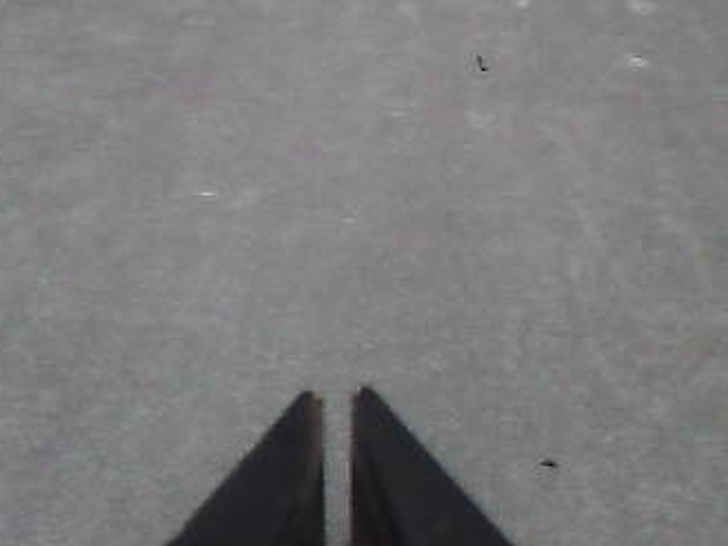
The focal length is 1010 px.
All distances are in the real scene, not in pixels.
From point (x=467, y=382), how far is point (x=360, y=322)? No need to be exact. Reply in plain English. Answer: I'd say 4cm.
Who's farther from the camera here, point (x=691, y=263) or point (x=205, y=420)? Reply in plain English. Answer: Point (x=691, y=263) is deeper.
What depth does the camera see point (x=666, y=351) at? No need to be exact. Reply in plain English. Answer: Estimated at 32cm.
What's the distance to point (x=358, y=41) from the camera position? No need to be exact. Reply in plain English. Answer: 49cm, roughly.
